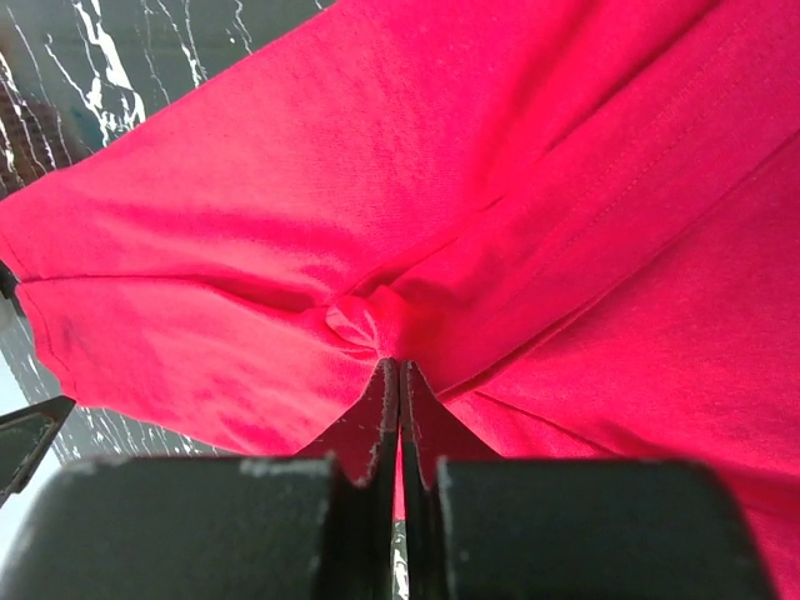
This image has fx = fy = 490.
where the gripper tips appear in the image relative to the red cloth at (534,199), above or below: Below.
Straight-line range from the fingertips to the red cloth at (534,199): 6 cm.
